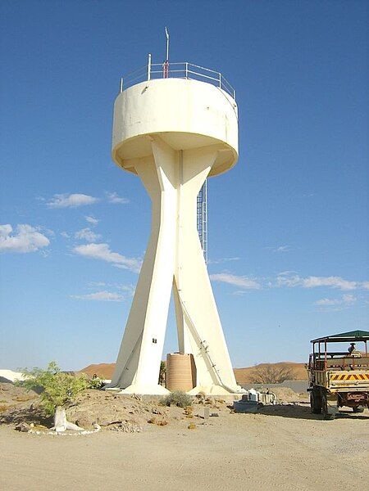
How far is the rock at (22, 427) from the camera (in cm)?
1412.1
